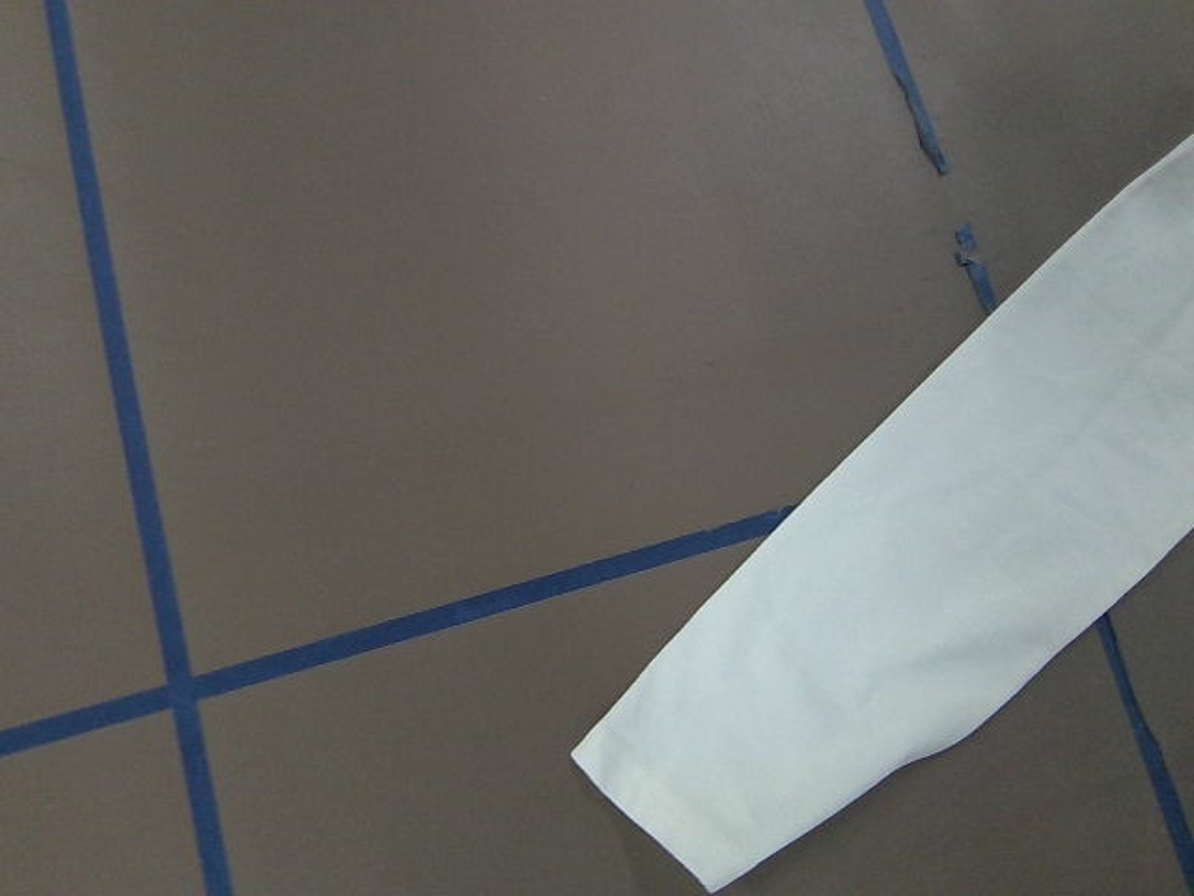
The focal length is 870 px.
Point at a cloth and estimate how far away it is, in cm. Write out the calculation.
Pixel: (1021, 490)
Edge pixels: (869, 435), (1069, 639)
Size in the image = sqrt((1069 - 869)**2 + (639 - 435)**2) = 286 px
Actual size ~ 12.9 cm
Distance from the camera = focal length * actual size / size in the image = 870 * 12.9 / 286 = 39.2 cm
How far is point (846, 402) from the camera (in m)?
0.412
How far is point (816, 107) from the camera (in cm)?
44.0
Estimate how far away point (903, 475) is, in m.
0.405
